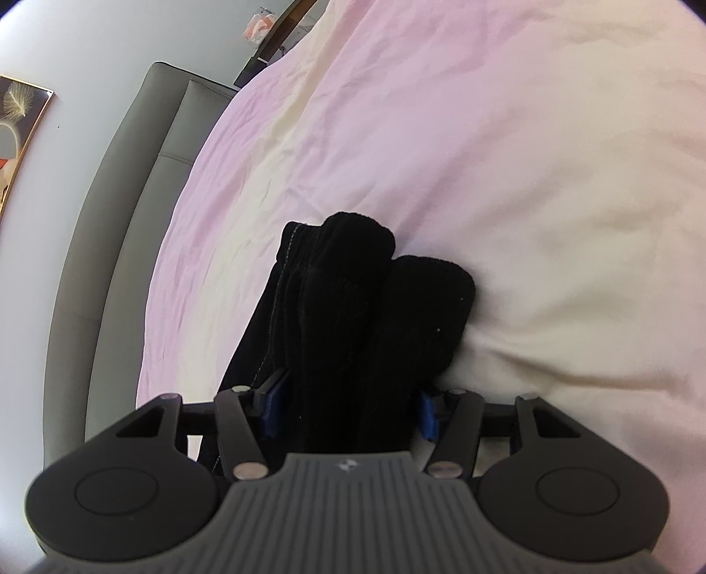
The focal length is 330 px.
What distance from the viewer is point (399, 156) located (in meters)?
0.186

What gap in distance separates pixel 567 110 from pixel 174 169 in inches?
43.66

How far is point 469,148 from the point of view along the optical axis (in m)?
0.141

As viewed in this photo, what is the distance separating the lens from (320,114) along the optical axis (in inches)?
11.67

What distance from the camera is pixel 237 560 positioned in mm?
35

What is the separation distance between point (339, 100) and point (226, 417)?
11.29 inches

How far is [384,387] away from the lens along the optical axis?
112 mm

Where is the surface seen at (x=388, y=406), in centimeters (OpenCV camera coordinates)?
(1.4, 3.8, 11.2)

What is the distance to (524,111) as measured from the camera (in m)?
0.117

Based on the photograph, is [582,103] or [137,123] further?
[137,123]

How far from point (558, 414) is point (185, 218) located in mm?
739

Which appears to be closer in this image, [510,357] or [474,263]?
[510,357]

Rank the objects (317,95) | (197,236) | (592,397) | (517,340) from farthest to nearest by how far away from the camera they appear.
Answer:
(197,236) > (317,95) > (517,340) > (592,397)

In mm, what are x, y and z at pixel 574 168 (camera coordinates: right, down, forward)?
(84, -48, 96)

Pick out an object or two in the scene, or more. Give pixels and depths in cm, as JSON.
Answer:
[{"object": "pants", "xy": [366, 310], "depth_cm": 11.9}, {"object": "bedcover", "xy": [486, 154], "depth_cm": 13.3}, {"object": "headboard", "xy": [133, 221], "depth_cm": 90.3}]

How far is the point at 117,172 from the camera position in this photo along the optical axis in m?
0.873

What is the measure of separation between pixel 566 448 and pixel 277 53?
1349 mm

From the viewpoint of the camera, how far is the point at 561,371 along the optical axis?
92mm
